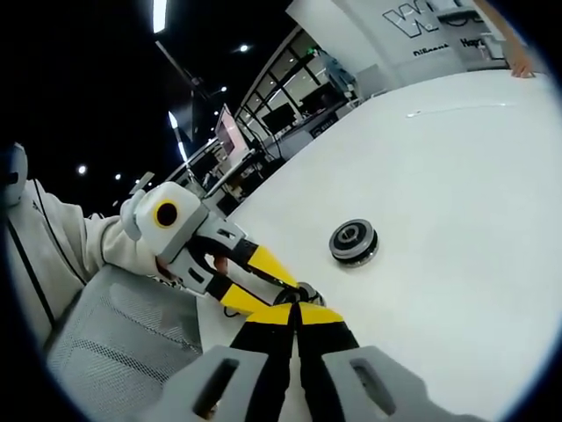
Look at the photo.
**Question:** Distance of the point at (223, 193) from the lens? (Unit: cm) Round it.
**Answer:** ~393 cm

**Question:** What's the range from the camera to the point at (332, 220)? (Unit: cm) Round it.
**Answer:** ~22 cm

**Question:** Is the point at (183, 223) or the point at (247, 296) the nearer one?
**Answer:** the point at (247, 296)

